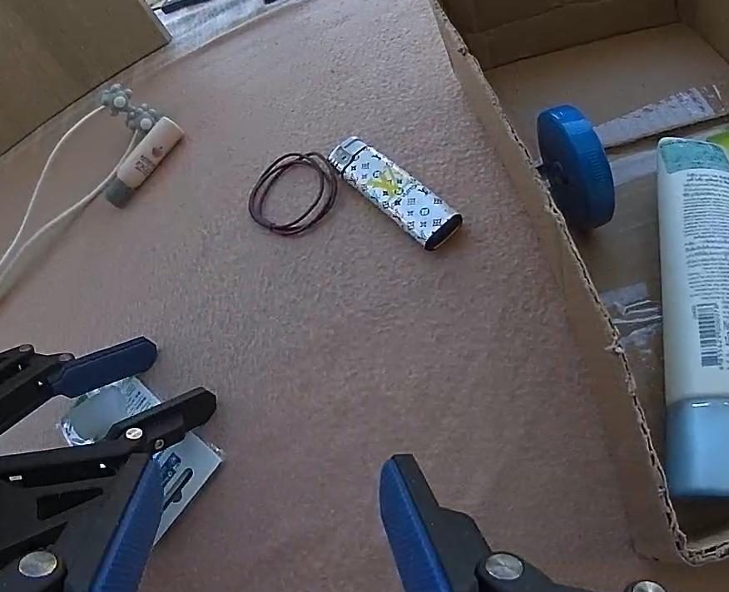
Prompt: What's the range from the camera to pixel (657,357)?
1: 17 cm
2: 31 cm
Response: 1

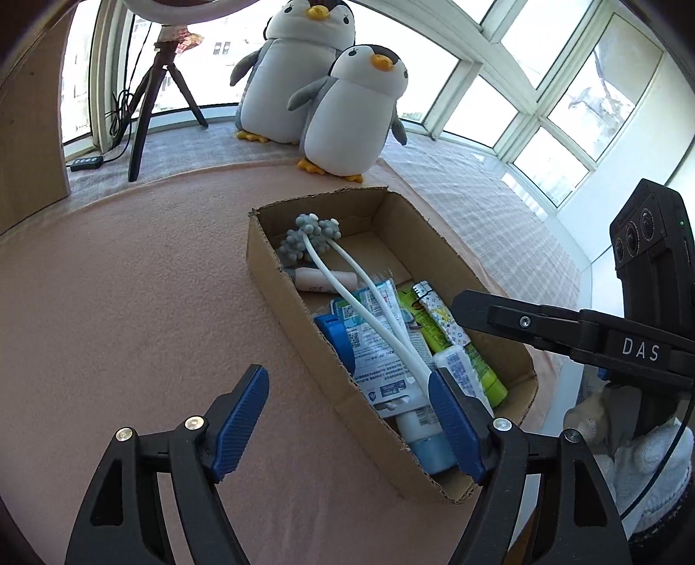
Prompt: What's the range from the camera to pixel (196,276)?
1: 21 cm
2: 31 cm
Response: 1

